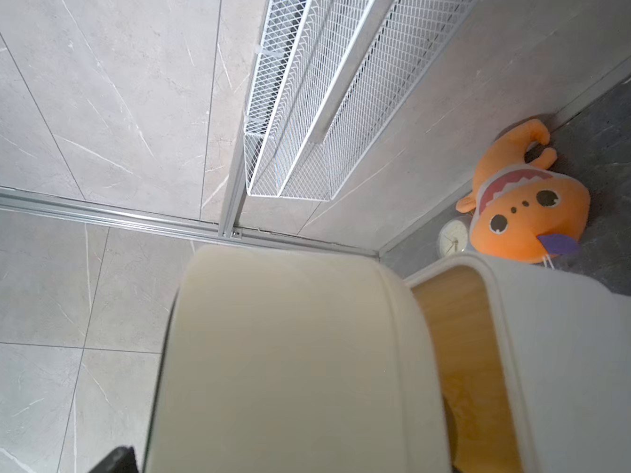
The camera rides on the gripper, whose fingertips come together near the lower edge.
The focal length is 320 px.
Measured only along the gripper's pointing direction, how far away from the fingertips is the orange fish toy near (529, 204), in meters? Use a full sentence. The approach depth from the fingertips to the orange fish toy near (529, 204) is about 0.319 m.
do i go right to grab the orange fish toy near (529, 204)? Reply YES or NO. YES
